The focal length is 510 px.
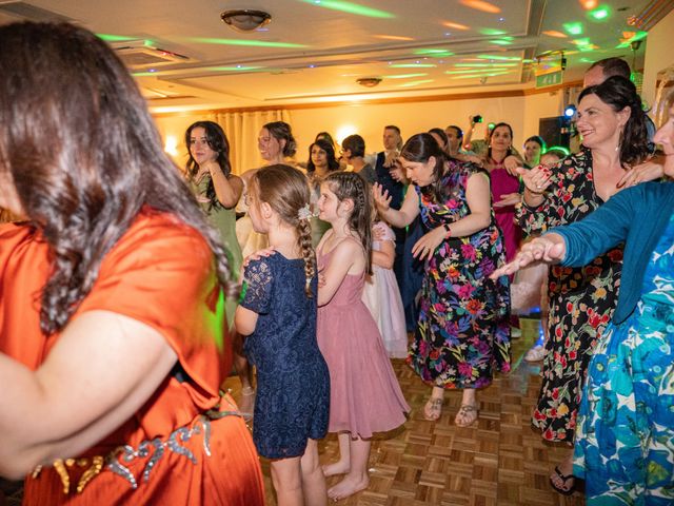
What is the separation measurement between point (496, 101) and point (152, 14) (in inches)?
274

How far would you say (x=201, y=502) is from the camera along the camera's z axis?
0.87 meters

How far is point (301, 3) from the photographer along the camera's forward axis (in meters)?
4.62

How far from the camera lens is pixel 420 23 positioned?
5312mm

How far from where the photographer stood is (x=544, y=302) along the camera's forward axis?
4.10 m

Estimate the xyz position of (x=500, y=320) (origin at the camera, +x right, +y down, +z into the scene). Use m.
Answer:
(0.94, 0.39, 2.93)

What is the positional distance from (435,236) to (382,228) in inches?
13.1

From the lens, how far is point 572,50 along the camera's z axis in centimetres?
647

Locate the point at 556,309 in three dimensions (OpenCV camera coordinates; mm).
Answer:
(950, 244, 2207)

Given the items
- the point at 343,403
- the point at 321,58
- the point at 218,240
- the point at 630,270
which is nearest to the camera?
the point at 218,240

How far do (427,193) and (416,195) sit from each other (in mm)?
271

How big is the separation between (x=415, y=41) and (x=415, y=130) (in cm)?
438

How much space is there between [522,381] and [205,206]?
2.45 m

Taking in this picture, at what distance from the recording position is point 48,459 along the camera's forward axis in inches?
24.7

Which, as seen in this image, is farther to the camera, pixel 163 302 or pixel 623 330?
pixel 623 330

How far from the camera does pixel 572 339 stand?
2.12 metres

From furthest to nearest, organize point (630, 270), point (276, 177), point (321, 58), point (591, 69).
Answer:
point (321, 58), point (591, 69), point (276, 177), point (630, 270)

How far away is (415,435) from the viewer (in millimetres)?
2838

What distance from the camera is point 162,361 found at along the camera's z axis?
665mm

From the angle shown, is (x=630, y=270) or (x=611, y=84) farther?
(x=611, y=84)

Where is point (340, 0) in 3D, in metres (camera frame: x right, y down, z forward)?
(0.03, -2.25, 4.54)

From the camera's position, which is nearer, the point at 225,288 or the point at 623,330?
the point at 225,288

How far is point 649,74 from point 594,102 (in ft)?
12.4
